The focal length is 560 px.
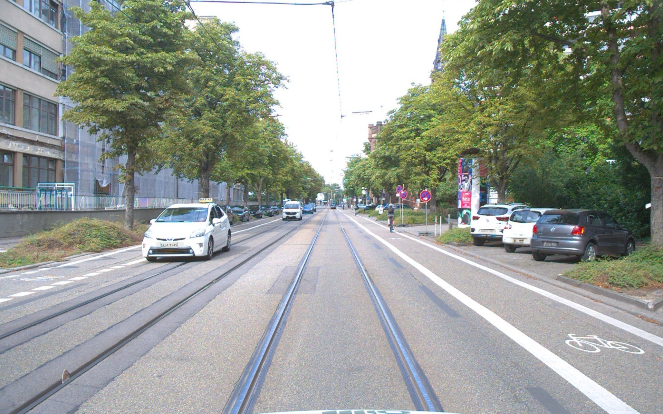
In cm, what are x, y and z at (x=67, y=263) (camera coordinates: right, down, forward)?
(-742, 157, 1533)

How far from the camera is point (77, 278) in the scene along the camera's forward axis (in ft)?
38.1

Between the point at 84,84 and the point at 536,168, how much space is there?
2404 centimetres

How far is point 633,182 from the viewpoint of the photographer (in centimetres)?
2090

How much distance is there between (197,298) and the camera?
885cm

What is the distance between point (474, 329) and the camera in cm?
702

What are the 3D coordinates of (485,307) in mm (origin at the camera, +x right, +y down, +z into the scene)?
(2263, 1503, 8475)

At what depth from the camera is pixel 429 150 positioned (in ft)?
154

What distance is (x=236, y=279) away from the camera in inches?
440

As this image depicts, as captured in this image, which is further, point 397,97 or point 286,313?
point 397,97

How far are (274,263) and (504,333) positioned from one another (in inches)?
334

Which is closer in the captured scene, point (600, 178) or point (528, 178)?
point (600, 178)

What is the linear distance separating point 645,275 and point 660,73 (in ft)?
16.2

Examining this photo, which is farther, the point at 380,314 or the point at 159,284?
the point at 159,284

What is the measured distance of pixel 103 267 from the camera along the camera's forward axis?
542 inches

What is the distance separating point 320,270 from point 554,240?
686cm

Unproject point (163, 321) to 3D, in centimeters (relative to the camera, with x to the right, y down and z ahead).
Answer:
(-224, 145, 721)

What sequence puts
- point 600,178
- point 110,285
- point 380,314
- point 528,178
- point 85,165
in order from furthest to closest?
point 85,165, point 528,178, point 600,178, point 110,285, point 380,314

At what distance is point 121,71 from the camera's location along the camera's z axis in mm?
21534

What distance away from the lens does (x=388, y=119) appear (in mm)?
44896

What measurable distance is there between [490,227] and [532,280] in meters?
9.45

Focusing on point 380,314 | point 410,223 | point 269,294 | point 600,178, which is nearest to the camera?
point 380,314

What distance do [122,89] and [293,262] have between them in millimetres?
15427
